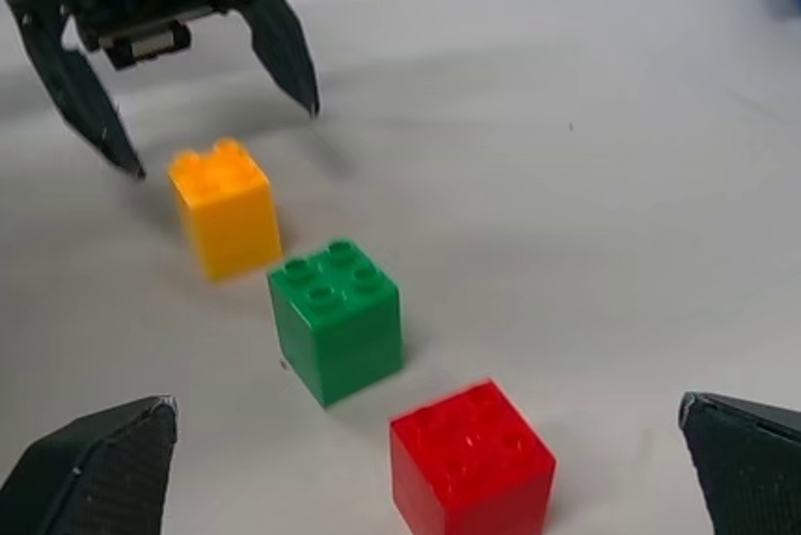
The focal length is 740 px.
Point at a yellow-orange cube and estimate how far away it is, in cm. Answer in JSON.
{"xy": [222, 189], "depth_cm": 27.1}
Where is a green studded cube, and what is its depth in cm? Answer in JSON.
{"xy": [338, 310], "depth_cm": 22.2}
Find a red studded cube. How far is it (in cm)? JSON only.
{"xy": [474, 470], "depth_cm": 17.8}
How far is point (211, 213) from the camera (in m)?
0.270
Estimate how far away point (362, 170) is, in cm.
33.9
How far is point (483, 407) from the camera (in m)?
0.191
